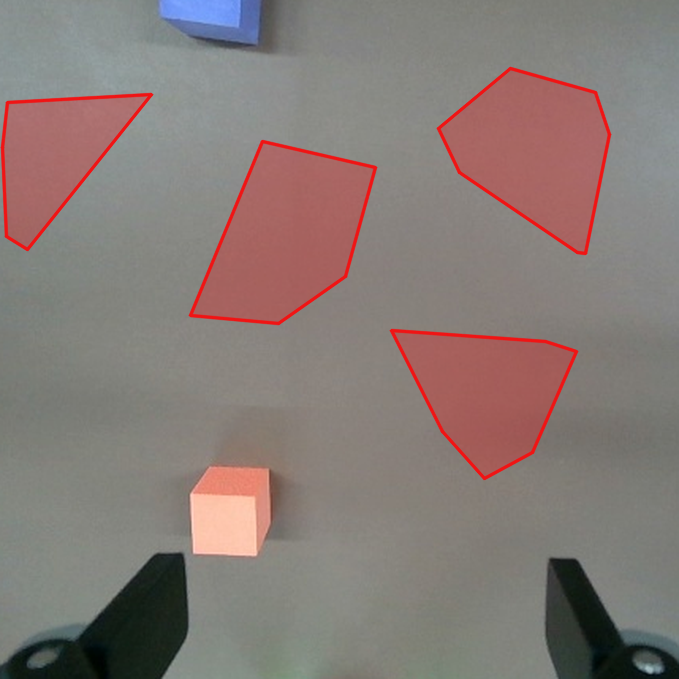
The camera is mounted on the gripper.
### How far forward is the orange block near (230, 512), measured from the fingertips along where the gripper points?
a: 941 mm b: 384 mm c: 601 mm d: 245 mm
b

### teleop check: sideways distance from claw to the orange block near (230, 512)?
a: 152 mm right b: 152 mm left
b

